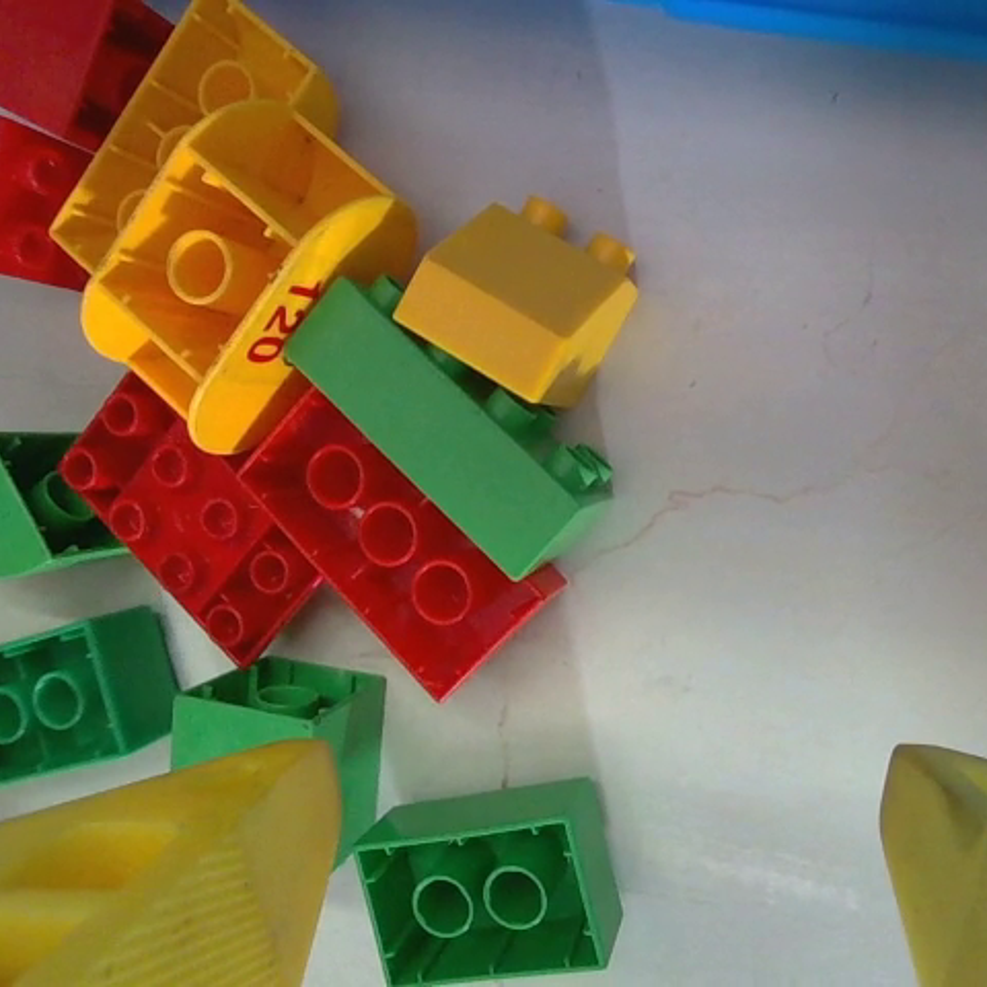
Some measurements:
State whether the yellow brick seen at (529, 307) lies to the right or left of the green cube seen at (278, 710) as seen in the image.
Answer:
right
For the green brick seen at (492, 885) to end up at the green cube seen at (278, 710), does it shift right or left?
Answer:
left
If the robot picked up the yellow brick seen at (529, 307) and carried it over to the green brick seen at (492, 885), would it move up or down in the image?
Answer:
down
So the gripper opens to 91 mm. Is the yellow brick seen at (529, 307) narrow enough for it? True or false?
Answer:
true
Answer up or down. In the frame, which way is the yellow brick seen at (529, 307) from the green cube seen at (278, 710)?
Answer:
up
